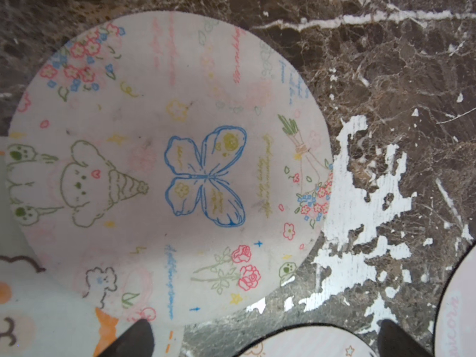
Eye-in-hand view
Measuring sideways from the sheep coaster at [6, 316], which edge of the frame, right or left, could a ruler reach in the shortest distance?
left
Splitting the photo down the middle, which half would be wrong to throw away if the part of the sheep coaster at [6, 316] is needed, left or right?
left
